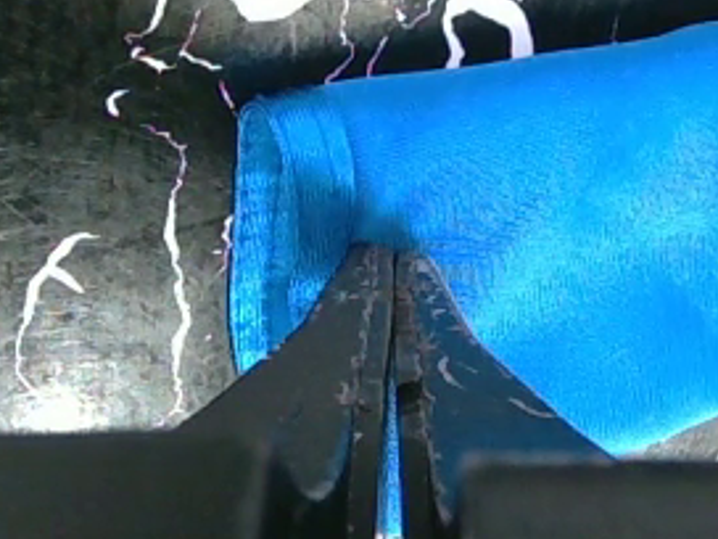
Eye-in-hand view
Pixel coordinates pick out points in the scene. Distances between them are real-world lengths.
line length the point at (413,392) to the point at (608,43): 88 mm
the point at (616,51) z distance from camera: 152 mm
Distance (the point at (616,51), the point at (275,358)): 80 mm
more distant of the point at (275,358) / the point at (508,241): The point at (508,241)
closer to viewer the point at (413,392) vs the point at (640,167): The point at (413,392)
